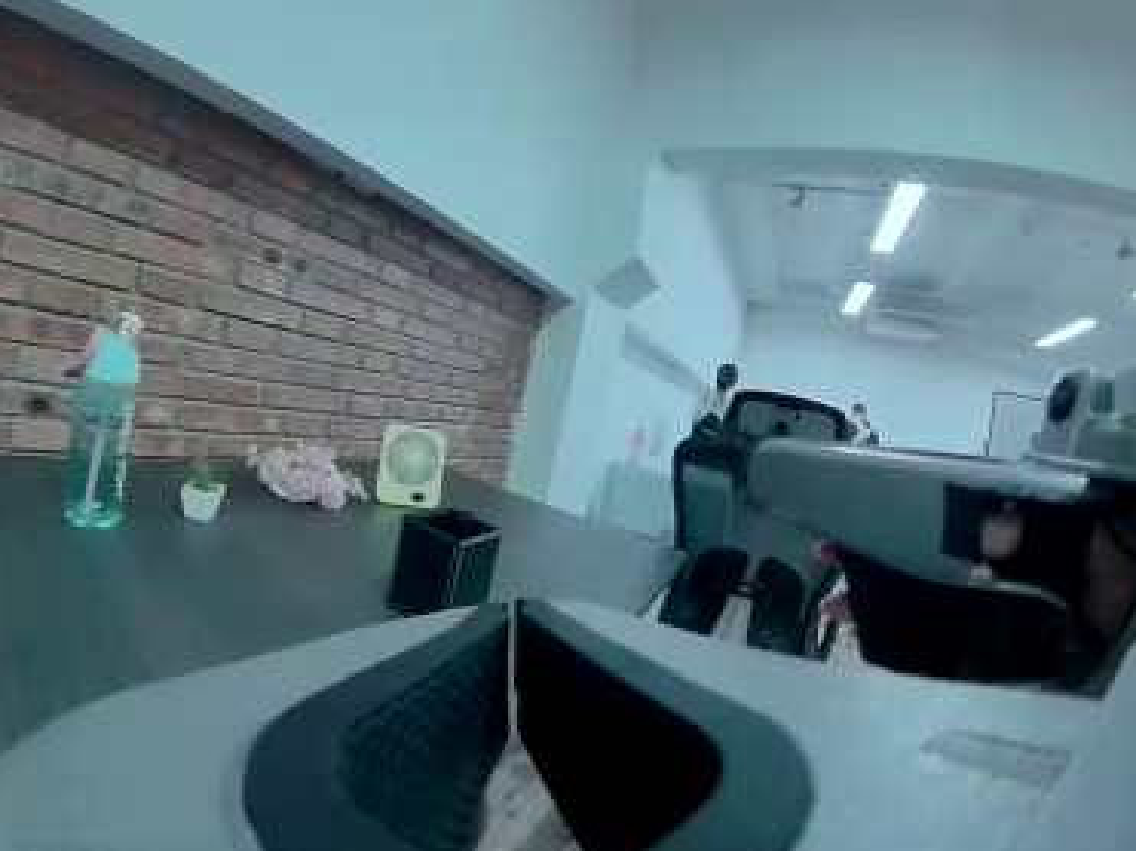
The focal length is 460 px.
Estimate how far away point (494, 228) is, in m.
1.294
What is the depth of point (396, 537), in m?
0.736
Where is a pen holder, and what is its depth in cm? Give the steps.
Position in the image: (439, 564)
Endpoints: (397, 556), (490, 575)
Apparent size = √((490 − 397)² + (575 − 556)²) = 95 px
Actual size ≈ 10.9 cm
Distance = focal length × actual size ÷ apparent size = 460 × 10.9 ÷ 95 = 52.8 cm
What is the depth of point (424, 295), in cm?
129.5
